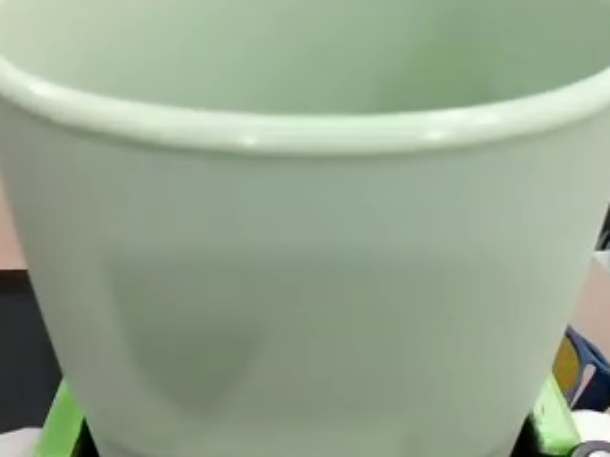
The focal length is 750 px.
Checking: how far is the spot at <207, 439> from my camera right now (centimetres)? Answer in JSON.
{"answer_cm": 8.2}

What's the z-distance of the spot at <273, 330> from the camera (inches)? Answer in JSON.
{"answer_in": 2.7}

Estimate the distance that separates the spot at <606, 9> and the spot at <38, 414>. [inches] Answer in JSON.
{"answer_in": 15.4}

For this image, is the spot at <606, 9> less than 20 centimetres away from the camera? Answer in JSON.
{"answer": true}

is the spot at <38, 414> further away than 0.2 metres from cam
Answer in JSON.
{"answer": true}

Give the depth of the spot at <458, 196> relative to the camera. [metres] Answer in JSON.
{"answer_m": 0.062}

